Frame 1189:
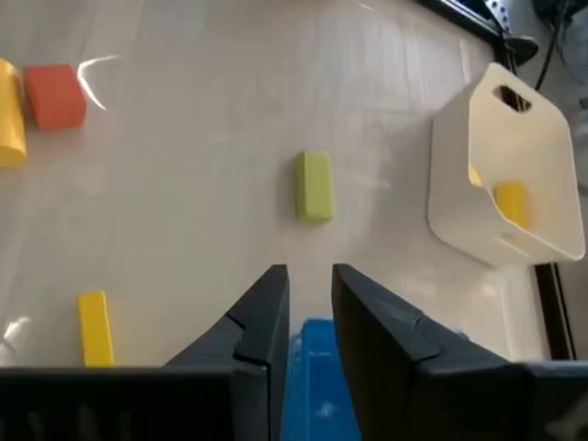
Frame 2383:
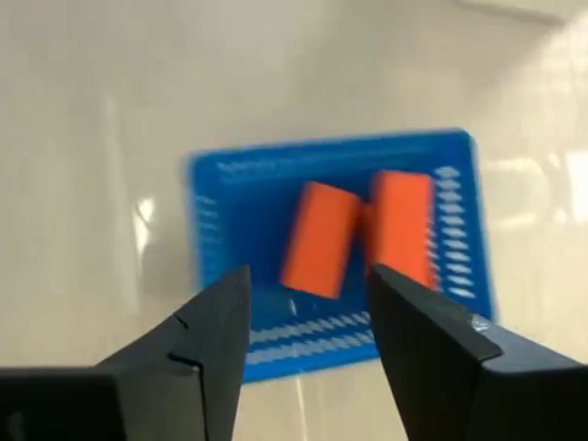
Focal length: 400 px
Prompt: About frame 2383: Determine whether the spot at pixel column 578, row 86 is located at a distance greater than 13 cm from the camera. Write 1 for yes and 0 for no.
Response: 1

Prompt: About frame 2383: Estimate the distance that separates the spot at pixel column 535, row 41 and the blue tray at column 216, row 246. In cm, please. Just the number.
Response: 27.5

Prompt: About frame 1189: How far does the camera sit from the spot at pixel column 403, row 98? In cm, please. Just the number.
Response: 46.7

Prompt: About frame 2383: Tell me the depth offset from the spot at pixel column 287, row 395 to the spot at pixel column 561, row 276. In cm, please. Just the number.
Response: 4.4

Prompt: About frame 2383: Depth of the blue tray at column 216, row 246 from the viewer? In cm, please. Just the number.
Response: 20.8

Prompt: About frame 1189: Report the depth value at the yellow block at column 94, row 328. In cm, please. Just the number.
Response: 22.3

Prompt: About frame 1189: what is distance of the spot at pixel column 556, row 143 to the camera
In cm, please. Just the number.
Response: 46.9

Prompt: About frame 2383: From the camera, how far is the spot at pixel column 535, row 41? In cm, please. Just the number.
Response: 29.3

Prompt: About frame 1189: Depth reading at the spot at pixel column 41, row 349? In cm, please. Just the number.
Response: 22.5

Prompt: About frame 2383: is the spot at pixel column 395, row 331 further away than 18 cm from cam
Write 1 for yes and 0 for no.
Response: 0

